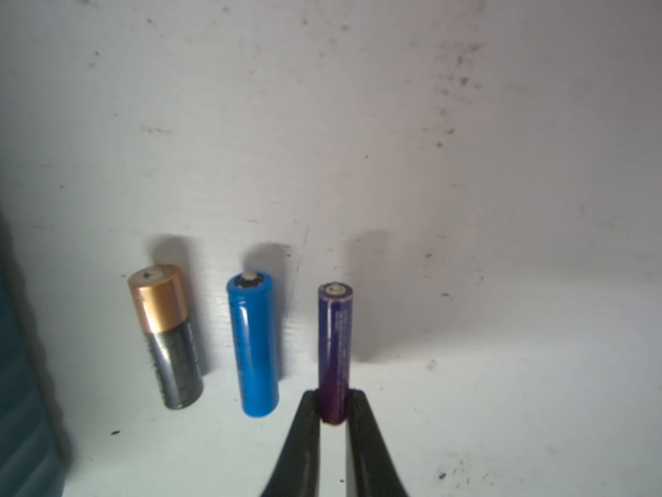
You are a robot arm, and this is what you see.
Q1. Check the length of the blue battery at (255, 343). Answer in cm. Round it. Number only.
A1. 5

Q2. How long does the purple battery at (334, 339) measure from end to end? Answer in cm. Round it. Number only.
A2. 5

Q3. Can you measure the purple battery at (334, 339) to the copper-and-black battery at (166, 335)? Answer in cm. Round it. Number only.
A3. 5

